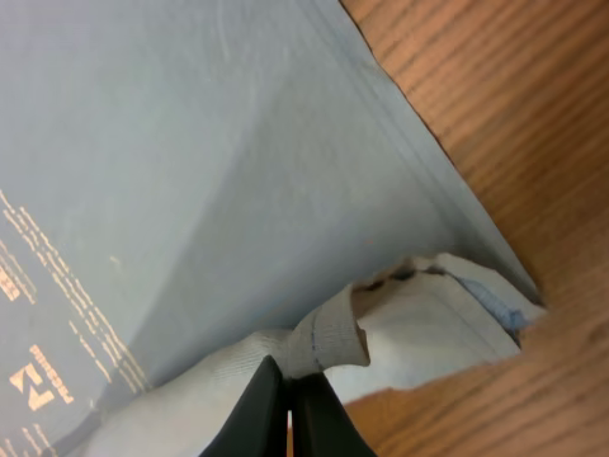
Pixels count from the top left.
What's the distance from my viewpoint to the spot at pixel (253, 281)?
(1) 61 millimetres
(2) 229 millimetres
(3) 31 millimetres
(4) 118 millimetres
2
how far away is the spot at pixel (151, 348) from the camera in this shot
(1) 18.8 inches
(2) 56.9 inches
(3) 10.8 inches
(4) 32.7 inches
3
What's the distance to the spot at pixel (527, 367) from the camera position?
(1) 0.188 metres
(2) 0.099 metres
1
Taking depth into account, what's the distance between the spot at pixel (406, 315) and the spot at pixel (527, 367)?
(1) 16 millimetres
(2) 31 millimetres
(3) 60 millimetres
3
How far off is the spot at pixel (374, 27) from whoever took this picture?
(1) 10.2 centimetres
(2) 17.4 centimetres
2
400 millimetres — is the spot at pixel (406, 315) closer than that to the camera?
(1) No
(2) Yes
2
